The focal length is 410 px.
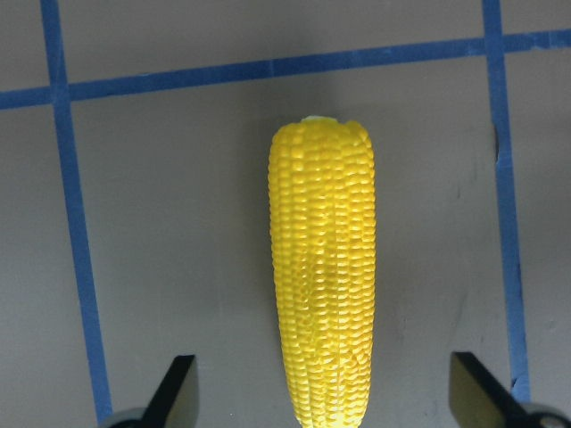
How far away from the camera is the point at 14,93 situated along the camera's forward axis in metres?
0.225

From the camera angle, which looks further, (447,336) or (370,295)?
(447,336)

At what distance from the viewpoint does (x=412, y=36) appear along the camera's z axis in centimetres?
22.1

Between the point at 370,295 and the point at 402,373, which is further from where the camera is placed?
the point at 402,373

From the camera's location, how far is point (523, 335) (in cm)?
23.1

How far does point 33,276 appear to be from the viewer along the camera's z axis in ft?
0.760

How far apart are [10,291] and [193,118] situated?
5.62 inches

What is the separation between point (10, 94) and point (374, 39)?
0.658 ft

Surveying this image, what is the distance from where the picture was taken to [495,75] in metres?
0.222

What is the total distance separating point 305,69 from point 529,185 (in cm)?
13.8

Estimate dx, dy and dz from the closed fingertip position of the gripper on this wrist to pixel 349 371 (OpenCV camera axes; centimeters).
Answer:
(1.7, 1.6, 3.5)

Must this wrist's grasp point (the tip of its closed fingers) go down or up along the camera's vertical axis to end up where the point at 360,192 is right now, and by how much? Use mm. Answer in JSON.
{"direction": "up", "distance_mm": 68}

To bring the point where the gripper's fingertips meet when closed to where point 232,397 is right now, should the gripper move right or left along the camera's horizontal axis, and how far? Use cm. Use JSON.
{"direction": "left", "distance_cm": 4.4}

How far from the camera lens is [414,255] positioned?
229 millimetres

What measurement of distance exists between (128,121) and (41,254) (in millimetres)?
89

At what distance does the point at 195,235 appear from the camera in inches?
9.03

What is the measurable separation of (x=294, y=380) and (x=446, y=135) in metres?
0.151

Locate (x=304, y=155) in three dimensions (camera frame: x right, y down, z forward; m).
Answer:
(0.007, -0.026, 0.185)

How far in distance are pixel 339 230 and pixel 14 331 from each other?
0.195 metres

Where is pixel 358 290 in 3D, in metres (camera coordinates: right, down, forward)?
(0.032, 0.036, 0.190)

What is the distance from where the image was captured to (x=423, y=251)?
0.750 ft

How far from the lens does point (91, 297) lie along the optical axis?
23.2 centimetres

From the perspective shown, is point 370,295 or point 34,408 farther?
point 34,408

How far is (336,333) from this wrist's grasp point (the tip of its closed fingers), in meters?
0.032

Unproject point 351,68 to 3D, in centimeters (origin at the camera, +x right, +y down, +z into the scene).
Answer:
(3.3, -7.8, 22.2)
